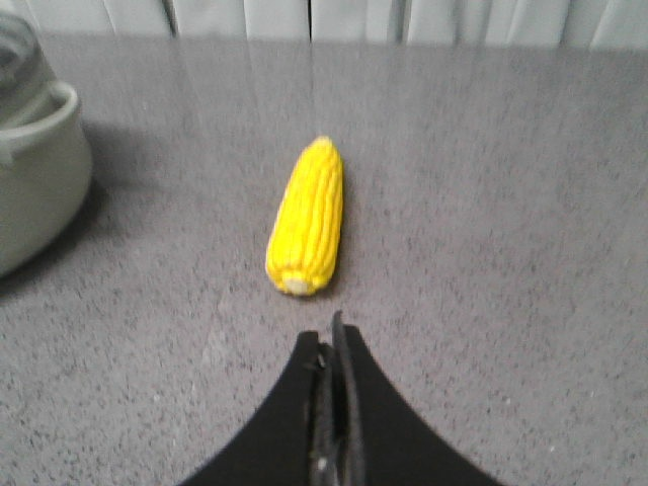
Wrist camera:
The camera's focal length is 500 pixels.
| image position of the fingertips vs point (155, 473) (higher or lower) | higher |
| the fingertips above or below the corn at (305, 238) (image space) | below |
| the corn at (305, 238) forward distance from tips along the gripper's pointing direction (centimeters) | 23.7 |
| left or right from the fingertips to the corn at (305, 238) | left |
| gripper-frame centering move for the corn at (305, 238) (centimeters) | 1.6 to the left, then 6.0 down |
